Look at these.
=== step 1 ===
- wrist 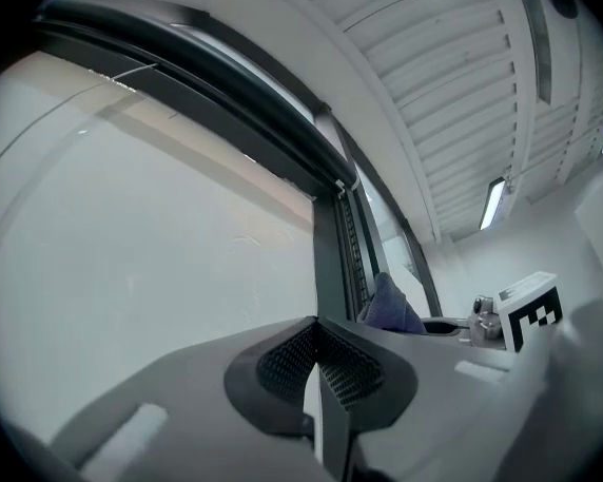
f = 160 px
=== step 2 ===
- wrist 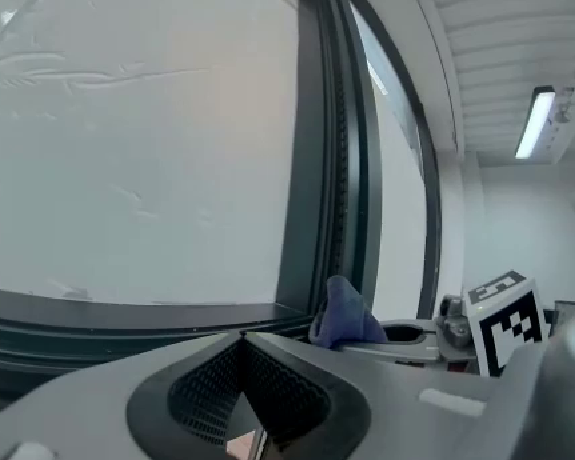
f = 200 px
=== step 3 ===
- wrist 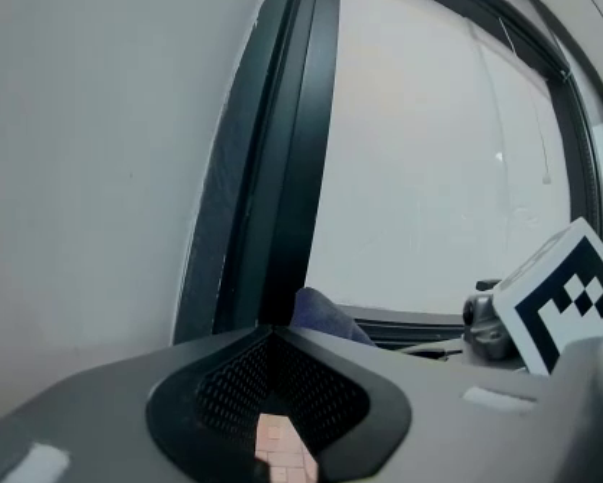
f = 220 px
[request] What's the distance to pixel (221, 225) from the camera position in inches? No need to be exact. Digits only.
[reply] 6
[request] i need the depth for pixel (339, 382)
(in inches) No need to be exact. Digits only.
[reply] 3
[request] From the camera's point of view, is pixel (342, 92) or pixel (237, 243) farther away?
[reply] pixel (342, 92)
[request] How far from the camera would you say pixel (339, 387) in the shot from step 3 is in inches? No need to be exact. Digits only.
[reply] 3
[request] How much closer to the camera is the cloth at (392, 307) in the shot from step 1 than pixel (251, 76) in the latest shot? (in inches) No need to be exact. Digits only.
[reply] 1
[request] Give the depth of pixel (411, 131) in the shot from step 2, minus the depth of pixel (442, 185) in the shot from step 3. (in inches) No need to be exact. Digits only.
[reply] 47
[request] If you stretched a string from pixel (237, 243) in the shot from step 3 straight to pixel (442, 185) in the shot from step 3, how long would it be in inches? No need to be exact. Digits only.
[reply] 13
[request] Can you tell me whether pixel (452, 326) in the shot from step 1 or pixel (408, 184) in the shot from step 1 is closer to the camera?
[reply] pixel (452, 326) in the shot from step 1
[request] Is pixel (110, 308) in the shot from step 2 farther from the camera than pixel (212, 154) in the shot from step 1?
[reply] no
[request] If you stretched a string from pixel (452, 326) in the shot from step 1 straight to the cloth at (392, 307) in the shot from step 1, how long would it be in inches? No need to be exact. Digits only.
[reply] 3
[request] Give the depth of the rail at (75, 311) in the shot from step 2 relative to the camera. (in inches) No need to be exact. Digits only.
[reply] 3
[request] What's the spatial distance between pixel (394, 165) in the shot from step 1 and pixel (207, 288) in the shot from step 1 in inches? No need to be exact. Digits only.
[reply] 59
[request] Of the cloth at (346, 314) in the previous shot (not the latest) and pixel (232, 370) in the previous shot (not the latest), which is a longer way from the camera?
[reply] cloth at (346, 314) in the previous shot (not the latest)
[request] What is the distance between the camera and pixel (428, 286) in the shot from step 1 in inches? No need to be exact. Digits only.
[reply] 51
